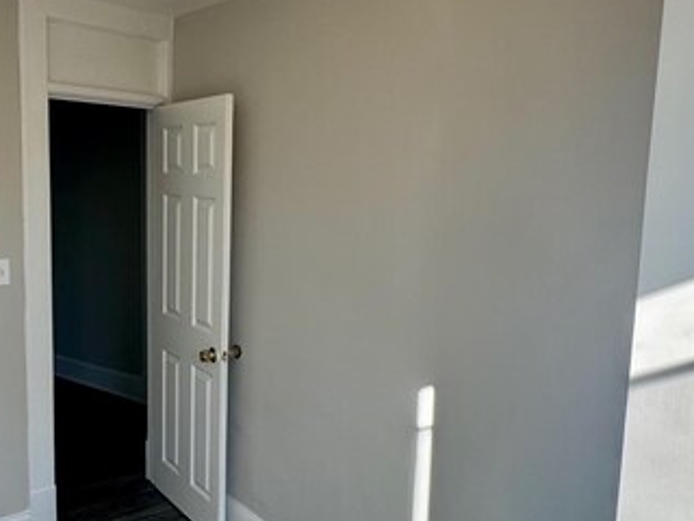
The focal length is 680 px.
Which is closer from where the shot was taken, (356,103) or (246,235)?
(356,103)

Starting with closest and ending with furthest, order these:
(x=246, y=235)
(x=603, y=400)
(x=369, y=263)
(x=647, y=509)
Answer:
(x=647, y=509), (x=603, y=400), (x=369, y=263), (x=246, y=235)

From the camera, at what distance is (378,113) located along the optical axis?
2285 mm

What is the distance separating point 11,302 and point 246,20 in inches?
61.1

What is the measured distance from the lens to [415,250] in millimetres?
2191

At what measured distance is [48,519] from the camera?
9.81 ft

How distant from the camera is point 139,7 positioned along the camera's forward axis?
3.06m

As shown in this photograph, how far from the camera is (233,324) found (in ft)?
9.86

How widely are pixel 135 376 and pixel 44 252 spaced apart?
2.26 m

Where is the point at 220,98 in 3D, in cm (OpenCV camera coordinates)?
(-53, -66, 278)

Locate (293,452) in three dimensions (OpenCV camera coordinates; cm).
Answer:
(-22, 77, 274)

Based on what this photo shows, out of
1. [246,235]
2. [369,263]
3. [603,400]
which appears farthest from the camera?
[246,235]

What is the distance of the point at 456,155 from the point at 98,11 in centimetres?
184

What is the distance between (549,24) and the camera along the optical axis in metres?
1.83

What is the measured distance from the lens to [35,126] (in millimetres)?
2797

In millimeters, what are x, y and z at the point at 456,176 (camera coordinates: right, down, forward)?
(313, -245, 2065)

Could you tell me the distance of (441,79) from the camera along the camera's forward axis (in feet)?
6.86

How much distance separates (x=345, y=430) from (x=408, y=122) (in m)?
1.11

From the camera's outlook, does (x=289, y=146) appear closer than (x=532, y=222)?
No

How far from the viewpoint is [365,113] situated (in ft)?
7.66

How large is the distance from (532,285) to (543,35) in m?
0.65

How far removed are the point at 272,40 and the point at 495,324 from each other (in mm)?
1462

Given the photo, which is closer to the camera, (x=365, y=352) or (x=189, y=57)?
(x=365, y=352)
